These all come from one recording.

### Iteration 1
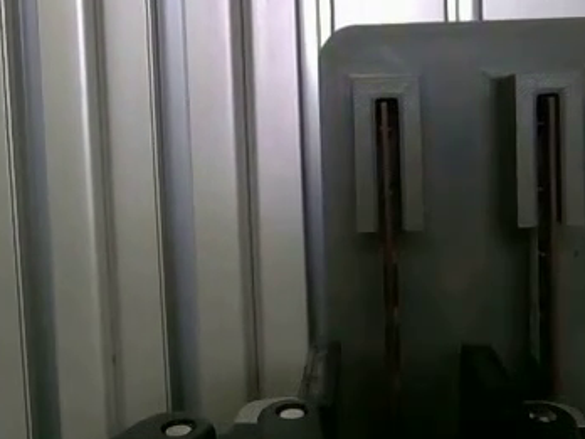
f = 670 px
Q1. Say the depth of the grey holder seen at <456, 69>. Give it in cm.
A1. About 16.0 cm.

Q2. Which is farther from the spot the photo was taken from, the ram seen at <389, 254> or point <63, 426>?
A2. The more distant is point <63, 426>.


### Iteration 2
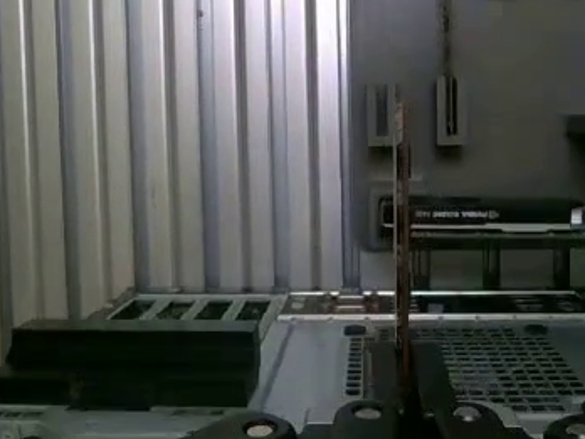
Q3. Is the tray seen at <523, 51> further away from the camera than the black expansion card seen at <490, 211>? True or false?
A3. True.

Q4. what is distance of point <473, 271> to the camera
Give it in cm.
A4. About 36.6 cm from the camera.

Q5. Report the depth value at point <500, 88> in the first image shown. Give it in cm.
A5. Approximately 15.9 cm.

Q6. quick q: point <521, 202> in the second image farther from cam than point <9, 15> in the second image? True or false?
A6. False.

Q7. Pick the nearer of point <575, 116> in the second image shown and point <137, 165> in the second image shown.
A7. Point <575, 116> in the second image shown sits closer.

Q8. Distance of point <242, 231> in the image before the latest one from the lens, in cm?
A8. It's about 18.2 cm away.

